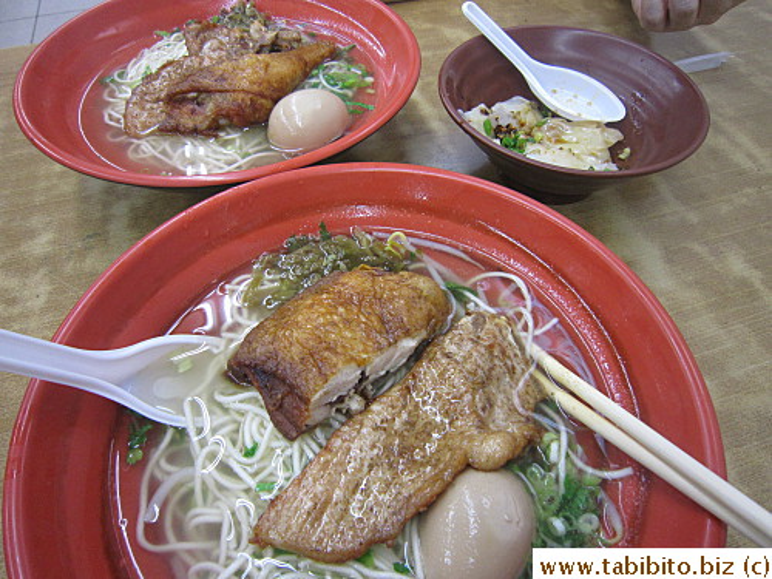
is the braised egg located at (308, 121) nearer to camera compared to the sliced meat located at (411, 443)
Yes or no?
No.
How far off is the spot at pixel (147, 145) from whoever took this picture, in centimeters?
38.3 cm.
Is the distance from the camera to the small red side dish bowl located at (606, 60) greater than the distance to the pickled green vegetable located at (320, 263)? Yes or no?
Yes.
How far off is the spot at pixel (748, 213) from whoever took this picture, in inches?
13.6 in.
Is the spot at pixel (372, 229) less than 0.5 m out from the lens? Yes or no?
Yes.
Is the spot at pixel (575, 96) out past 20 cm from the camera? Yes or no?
Yes.
